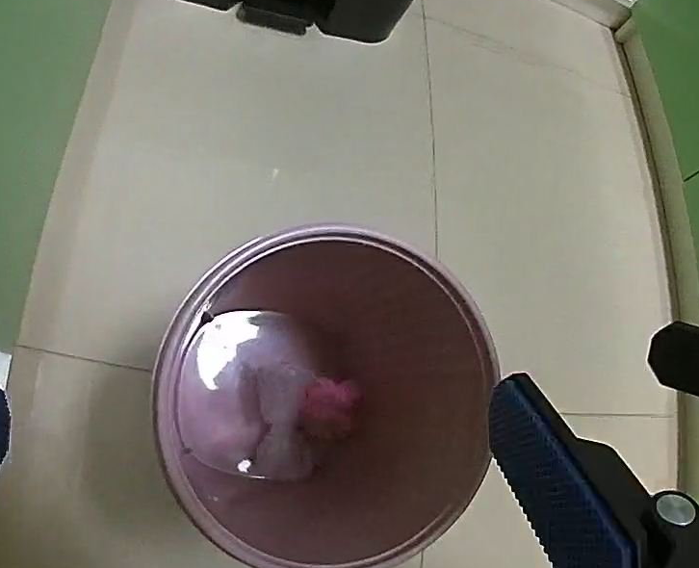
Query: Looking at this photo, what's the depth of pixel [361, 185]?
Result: About 28.7 inches from the camera.
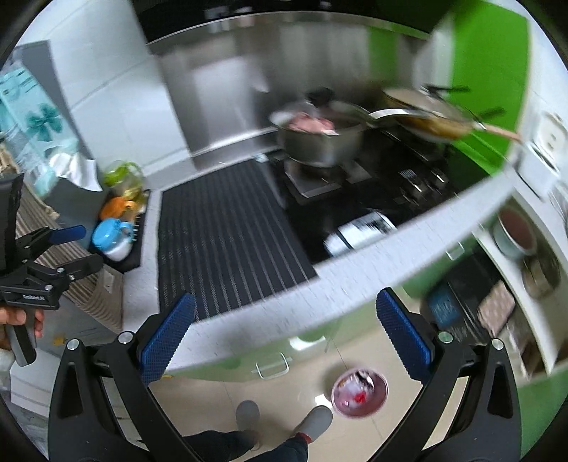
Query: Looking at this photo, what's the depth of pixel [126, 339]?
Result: About 2.4 inches from the camera.
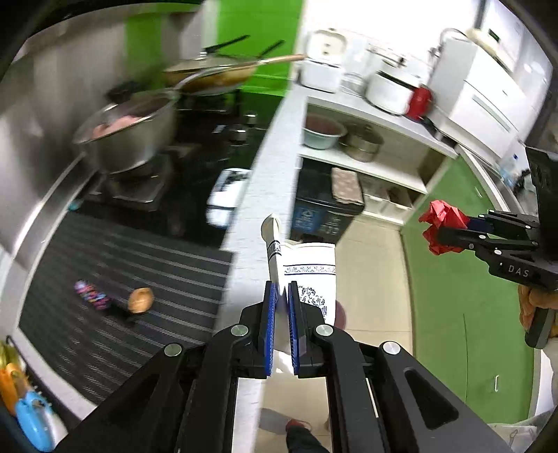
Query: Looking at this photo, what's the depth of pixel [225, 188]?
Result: About 15.1 inches from the camera.
